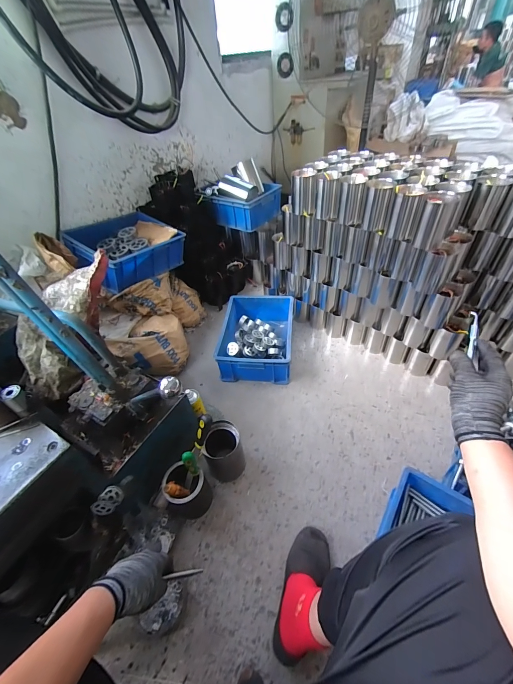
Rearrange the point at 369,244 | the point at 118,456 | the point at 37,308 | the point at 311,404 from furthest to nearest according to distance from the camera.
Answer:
the point at 311,404 → the point at 369,244 → the point at 118,456 → the point at 37,308

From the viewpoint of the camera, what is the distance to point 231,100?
1634 millimetres

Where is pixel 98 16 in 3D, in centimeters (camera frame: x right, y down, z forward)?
(-54.2, -111.3, 101.2)

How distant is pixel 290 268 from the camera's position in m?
1.30

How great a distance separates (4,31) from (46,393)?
1.03 metres

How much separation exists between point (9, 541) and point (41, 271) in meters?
0.80

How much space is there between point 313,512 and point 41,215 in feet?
4.50

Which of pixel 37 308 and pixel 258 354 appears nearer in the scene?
pixel 37 308

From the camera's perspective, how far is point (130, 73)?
45.09 inches

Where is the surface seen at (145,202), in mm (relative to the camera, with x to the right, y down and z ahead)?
(-528, -661, 1405)

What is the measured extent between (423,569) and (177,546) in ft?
2.21

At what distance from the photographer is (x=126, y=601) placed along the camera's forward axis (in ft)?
1.46

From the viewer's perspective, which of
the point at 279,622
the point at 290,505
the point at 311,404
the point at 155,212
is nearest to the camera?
the point at 279,622

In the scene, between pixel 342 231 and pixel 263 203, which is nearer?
pixel 342 231

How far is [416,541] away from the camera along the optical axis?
1.377 feet

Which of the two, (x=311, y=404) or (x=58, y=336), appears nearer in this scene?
(x=58, y=336)

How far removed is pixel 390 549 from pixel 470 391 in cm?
26.6

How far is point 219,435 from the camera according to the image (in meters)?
1.04

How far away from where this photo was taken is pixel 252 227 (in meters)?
1.43

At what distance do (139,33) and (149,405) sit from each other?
141.0 centimetres

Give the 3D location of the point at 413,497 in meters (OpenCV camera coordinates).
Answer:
(0.418, 0.414, 0.785)

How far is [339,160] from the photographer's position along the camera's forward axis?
1109 millimetres

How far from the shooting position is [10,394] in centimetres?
59.5
